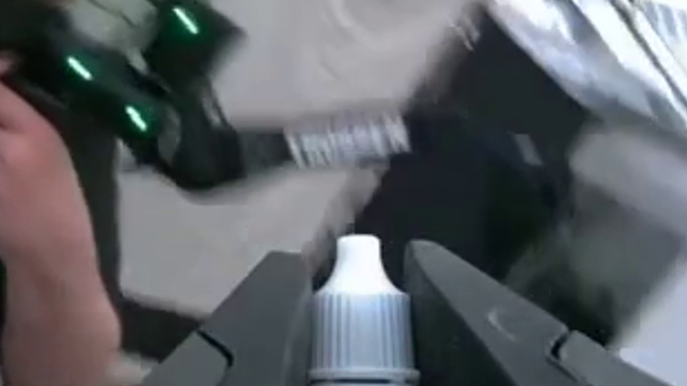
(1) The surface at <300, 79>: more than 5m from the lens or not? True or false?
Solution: False
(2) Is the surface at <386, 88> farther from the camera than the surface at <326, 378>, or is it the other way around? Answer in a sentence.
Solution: Seen from the camera, of the surface at <386, 88> and the surface at <326, 378> the further one is the surface at <386, 88>.
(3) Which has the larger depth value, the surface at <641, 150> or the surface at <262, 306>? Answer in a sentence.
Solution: Seen from the camera, of the surface at <641, 150> and the surface at <262, 306> the further one is the surface at <641, 150>.
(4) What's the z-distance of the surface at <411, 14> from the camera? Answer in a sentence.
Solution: From where the picture was taken, the surface at <411, 14> is about 2.40m away.
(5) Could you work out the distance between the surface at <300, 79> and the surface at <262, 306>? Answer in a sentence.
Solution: Taking depth into account, the surface at <300, 79> and the surface at <262, 306> are 2.20m apart.
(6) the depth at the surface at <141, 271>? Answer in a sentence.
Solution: From the viewpoint of this photo, the surface at <141, 271> is 2.23m away.
